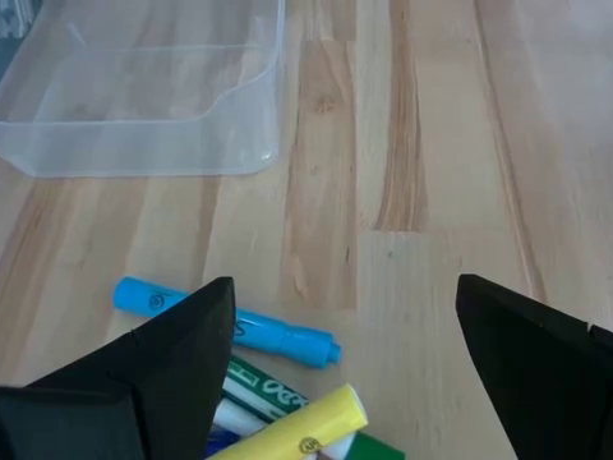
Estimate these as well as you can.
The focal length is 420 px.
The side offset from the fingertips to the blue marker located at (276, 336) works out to 3.1 cm left.
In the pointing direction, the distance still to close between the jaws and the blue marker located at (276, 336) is 7.7 cm.
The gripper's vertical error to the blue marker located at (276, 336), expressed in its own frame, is 6.6 cm down.
